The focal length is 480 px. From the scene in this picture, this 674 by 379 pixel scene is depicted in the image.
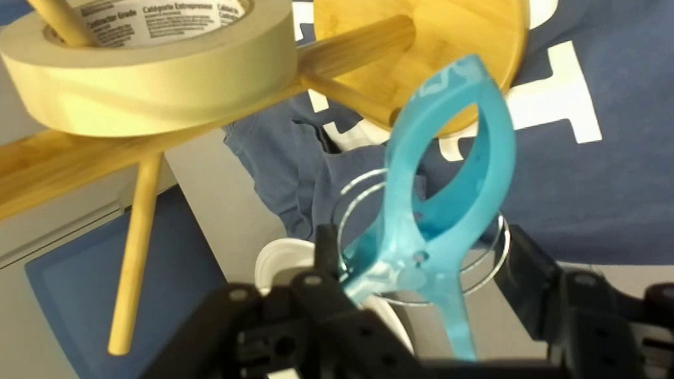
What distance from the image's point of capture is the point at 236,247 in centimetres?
61.0

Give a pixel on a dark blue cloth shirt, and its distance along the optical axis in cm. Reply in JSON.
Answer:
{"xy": [639, 150], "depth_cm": 28.2}

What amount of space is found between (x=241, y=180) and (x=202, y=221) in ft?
0.415

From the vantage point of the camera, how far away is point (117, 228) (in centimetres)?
103.1

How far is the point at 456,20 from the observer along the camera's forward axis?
0.302 meters

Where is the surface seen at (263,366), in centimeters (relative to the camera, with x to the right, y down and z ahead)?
(-1.8, 4.3, 11.6)

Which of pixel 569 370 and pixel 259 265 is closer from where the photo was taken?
pixel 569 370

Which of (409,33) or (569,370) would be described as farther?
(409,33)

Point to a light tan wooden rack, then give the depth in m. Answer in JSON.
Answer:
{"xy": [53, 166], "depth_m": 0.157}

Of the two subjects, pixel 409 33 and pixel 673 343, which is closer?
pixel 673 343

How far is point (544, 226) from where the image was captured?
1.096 ft

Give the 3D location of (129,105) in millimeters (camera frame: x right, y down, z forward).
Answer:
(-64, -26, 147)

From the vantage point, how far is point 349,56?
0.269 meters

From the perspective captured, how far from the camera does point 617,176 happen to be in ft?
0.965

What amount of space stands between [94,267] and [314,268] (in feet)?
3.263

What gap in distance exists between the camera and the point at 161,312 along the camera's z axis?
945 mm

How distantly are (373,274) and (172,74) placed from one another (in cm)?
8.8

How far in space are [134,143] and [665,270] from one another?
0.310 meters

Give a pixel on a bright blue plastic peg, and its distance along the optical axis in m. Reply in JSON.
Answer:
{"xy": [412, 274], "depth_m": 0.153}

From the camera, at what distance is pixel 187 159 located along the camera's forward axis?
0.591 metres
